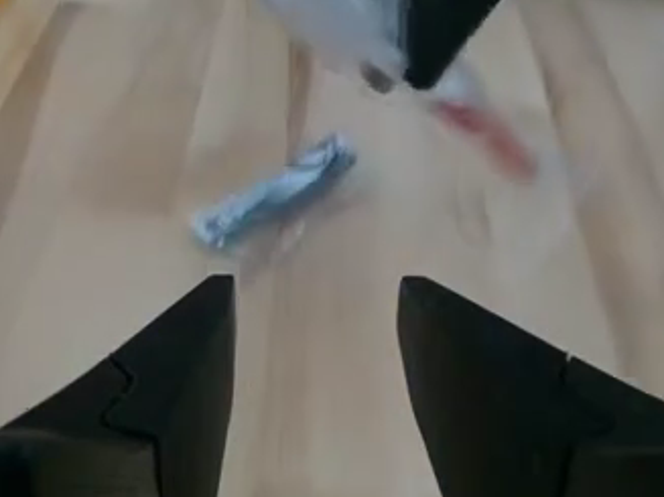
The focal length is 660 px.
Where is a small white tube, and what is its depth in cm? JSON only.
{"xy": [275, 201], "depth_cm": 27.6}
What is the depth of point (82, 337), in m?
0.24
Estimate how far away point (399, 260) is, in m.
0.27
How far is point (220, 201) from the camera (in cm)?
28.5
